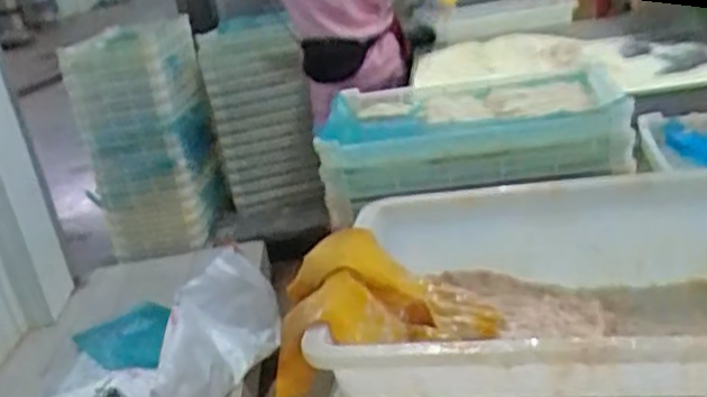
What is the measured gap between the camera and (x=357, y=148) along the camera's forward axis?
1495 mm

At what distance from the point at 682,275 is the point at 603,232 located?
0.137 meters

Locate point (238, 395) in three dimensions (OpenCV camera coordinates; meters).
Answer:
(-0.317, 0.543, 2.069)

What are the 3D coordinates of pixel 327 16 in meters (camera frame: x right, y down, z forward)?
(-0.080, -0.553, 2.278)

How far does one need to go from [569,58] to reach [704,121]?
0.671 meters

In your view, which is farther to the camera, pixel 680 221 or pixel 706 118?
pixel 706 118

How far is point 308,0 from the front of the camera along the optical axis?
2.505 m

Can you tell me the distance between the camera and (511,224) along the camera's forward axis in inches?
37.79

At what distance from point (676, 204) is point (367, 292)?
400 mm

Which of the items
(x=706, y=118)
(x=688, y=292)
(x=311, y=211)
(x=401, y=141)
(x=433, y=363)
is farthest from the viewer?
(x=311, y=211)

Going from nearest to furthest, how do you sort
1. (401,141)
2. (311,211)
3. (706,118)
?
(401,141)
(706,118)
(311,211)

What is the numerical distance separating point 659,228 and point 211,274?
1745 mm

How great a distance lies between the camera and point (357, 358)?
0.715 m

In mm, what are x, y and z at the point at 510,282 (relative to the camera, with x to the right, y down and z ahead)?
(209, 111, 1001)

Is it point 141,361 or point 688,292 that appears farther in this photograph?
point 141,361

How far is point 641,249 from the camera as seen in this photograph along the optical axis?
0.970 meters

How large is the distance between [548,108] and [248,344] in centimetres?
125.4

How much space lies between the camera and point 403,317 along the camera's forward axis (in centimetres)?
88.8

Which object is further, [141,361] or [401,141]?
[141,361]

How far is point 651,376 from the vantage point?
0.655m

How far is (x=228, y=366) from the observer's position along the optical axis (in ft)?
7.218

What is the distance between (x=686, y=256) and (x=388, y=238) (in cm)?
39.1

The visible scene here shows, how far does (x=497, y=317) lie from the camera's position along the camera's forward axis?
3.015 feet
